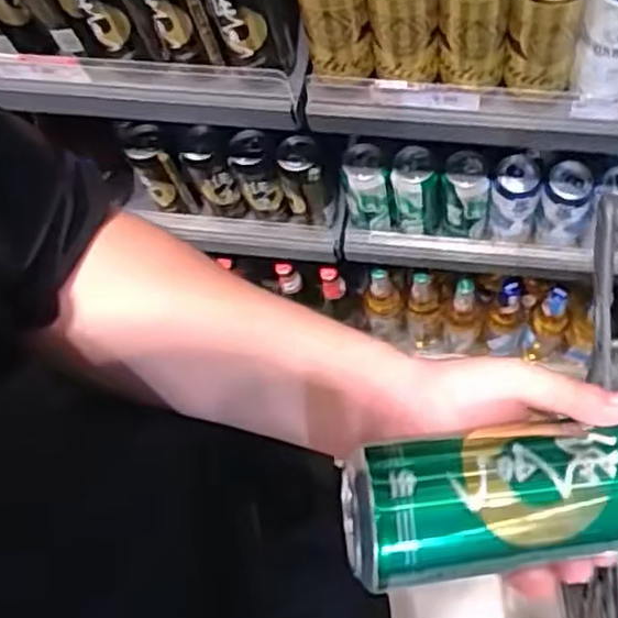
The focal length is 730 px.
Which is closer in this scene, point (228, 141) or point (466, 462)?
point (466, 462)

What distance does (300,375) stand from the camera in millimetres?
399

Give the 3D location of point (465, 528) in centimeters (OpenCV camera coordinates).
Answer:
(7.3, 9.8, 33.9)

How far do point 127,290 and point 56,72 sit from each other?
1.609 ft

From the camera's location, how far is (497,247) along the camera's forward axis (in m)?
1.014

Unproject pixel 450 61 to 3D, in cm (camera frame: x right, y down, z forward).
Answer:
(13.7, -24.0, 67.2)

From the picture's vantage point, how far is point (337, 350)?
1.297 feet

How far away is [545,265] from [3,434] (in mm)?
844

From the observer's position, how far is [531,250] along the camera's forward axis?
1.000m

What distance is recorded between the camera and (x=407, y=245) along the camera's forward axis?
41.44 inches

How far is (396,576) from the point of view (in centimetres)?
33.8

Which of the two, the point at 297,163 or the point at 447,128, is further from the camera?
the point at 297,163

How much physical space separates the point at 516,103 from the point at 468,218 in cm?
28.5

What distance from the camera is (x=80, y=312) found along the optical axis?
0.402m

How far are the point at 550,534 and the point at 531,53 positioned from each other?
46.4 cm

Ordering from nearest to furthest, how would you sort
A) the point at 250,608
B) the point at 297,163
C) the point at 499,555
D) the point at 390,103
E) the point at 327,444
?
the point at 499,555 → the point at 250,608 → the point at 327,444 → the point at 390,103 → the point at 297,163

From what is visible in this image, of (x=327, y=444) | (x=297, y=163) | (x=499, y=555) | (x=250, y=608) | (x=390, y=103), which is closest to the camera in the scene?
(x=499, y=555)

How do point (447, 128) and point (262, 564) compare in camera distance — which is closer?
point (262, 564)

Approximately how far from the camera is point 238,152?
979 millimetres

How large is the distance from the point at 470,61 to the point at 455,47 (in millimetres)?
19

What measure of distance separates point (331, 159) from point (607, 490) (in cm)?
71.7

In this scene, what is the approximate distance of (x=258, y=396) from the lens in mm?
410

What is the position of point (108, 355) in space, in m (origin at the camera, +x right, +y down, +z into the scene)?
(-0.101, 0.022, 0.408)
